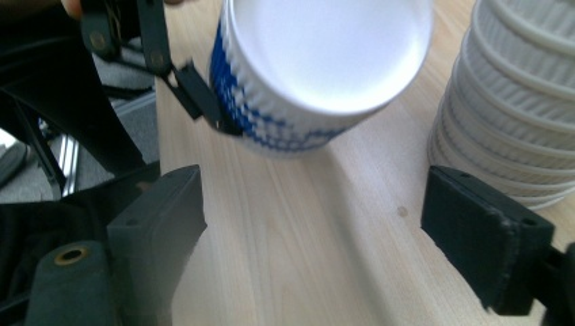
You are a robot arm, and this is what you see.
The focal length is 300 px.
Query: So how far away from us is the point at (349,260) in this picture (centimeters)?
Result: about 16.8 cm
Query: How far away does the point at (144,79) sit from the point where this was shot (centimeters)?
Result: about 140.1 cm
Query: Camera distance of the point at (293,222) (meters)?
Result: about 0.186 m
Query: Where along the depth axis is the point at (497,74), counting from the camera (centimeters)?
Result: about 10.9 cm
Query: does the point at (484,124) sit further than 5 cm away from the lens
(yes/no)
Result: yes
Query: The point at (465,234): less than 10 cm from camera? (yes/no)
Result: yes
